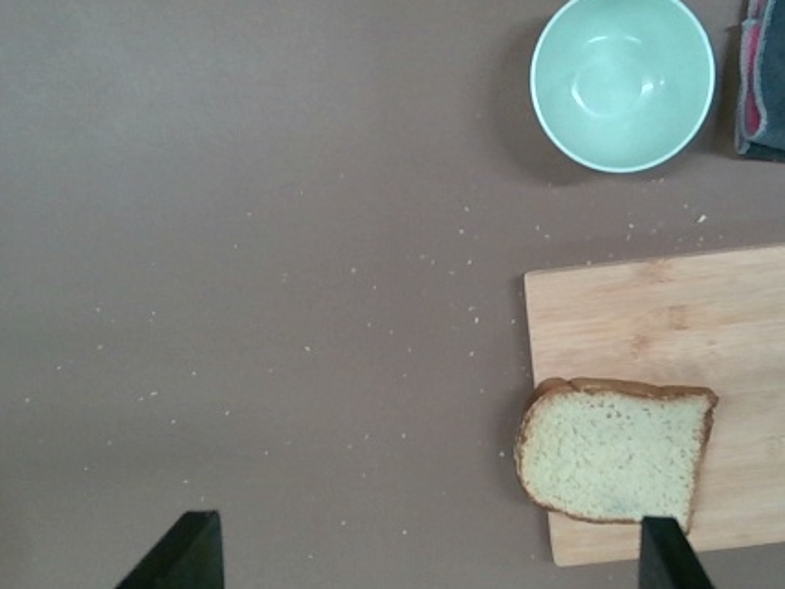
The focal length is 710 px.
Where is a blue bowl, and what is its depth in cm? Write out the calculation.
Position in the image: (620, 70)
Opposite edges: (530, 77), (714, 77)
Span in pixels = 714 - 530 = 184 px
Actual span ≈ 11.9 cm
Distance from the camera = focal length × actual span / span in pixels = 710 × 11.9 / 184 = 45.9 cm
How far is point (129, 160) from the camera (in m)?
0.52
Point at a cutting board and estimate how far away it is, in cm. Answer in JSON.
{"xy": [719, 322], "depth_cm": 53.1}
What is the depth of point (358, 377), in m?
0.55
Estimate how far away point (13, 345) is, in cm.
54.4
